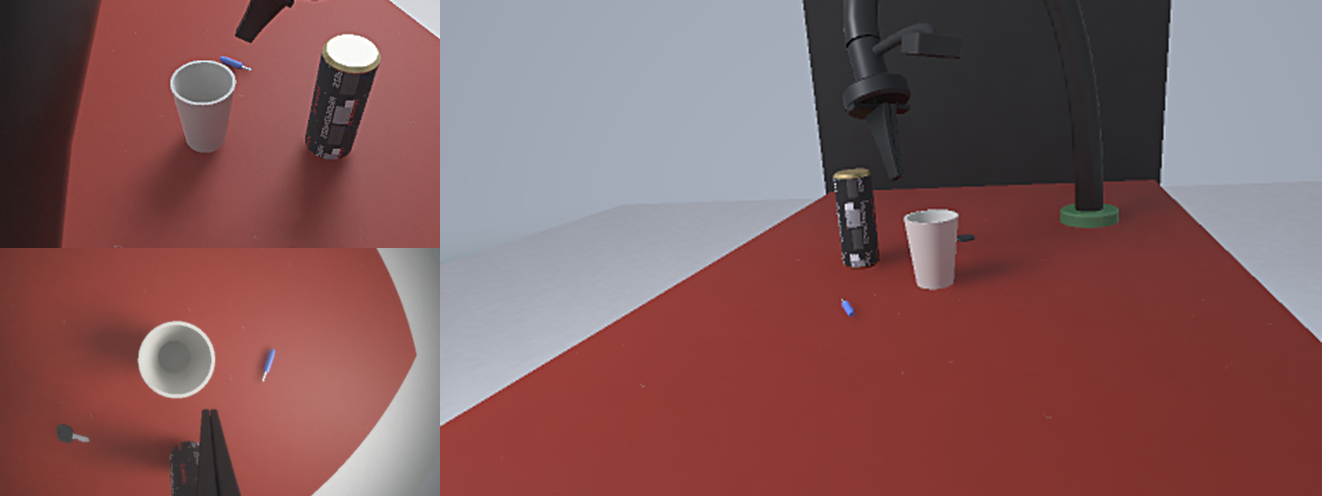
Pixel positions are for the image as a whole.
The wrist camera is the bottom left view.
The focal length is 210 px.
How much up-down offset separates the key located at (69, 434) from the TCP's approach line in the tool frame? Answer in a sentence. It's 107 mm down.
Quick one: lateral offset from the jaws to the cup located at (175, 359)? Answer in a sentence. My estimate is 32 mm left.
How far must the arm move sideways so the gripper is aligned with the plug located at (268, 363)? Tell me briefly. 90 mm right, more or less.
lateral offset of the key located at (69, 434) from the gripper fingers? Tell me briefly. 185 mm left, more or less.
